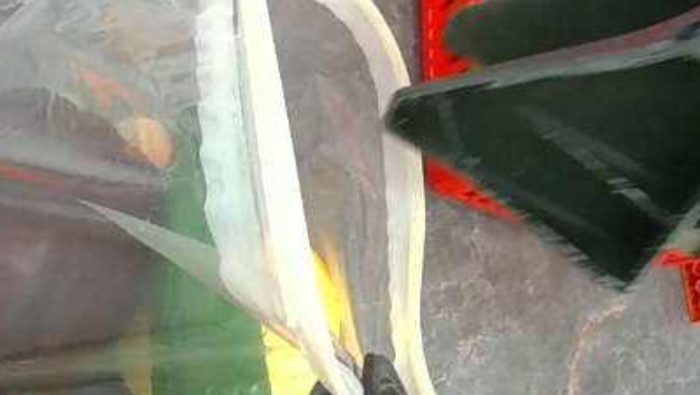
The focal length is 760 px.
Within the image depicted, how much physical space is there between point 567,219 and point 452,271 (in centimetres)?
28.1

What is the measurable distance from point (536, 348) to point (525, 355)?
0.013 meters

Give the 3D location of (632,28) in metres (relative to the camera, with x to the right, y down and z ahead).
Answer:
(0.092, -0.054, 0.249)

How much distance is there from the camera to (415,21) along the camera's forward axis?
1.732ft

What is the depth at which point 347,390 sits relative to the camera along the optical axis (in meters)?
0.124

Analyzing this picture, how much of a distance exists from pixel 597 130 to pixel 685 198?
28 millimetres

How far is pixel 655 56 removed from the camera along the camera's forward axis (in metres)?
0.170

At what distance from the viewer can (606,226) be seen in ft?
0.646

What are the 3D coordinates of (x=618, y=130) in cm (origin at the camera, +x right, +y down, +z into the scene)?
(6.6, -1.6, 18.6)

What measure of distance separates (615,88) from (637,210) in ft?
0.107

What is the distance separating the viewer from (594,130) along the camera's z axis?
0.188 meters

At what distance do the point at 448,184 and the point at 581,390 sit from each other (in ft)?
0.623

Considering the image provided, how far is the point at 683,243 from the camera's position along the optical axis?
20.3cm

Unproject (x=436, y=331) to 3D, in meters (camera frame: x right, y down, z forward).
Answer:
(0.053, 0.081, 0.451)

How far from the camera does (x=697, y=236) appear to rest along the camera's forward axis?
199 mm

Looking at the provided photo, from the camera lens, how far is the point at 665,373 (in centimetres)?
60.6

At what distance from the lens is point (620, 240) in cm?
19.6
